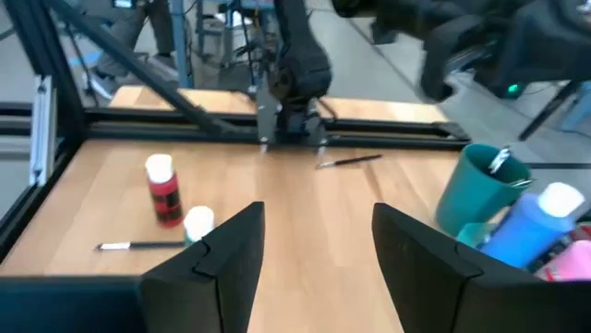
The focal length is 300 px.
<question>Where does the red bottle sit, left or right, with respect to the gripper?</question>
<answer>Left.</answer>
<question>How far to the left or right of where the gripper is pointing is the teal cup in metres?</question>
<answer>Right by 0.225 m.</answer>
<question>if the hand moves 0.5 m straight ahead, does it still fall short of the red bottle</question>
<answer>No.</answer>
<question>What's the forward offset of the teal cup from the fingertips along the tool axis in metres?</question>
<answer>~0.242 m.</answer>
